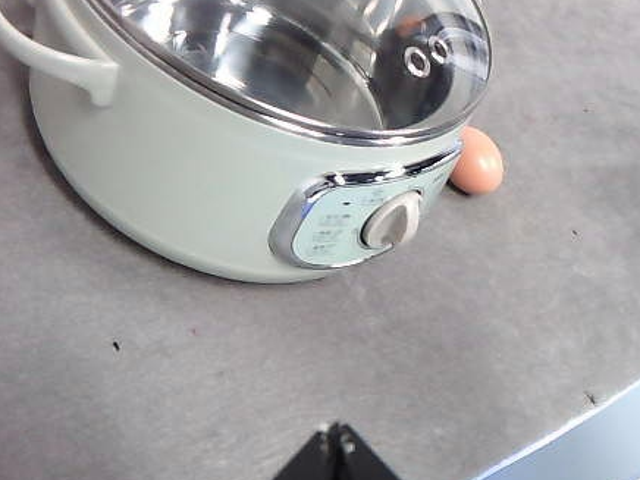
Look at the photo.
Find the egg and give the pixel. 479,160
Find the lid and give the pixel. 297,35
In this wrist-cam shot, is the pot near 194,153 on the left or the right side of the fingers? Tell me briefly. It's left for the pot near 194,153.
